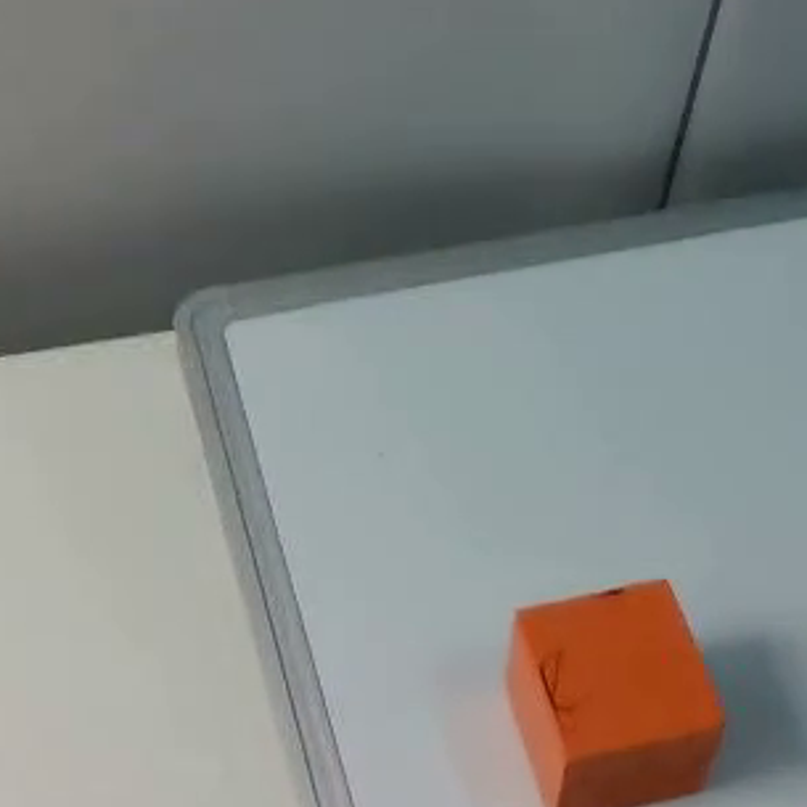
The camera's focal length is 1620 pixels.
Determine the physical width of the matte orange cube seen at (615, 697). (Unit: centimeters)
My estimate is 6.3 cm.
